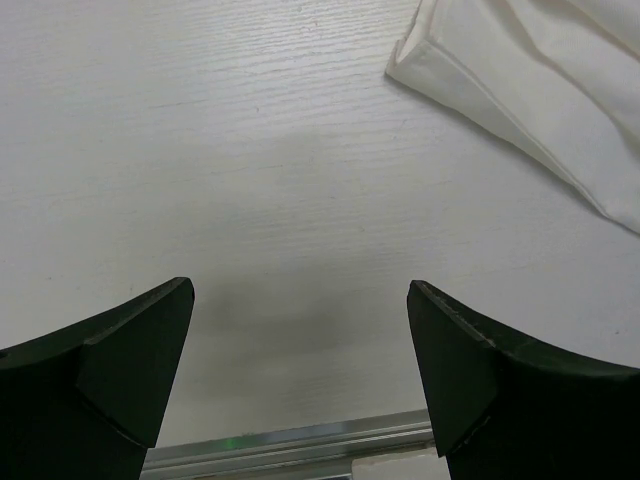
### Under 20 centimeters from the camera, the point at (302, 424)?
Nope.

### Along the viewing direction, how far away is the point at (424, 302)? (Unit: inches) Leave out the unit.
5.0

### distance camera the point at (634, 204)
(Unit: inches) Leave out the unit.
9.7

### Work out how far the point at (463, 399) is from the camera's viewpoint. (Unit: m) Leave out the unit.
0.095

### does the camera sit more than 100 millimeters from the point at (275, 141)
Yep.

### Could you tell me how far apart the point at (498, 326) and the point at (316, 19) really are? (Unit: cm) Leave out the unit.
19.1

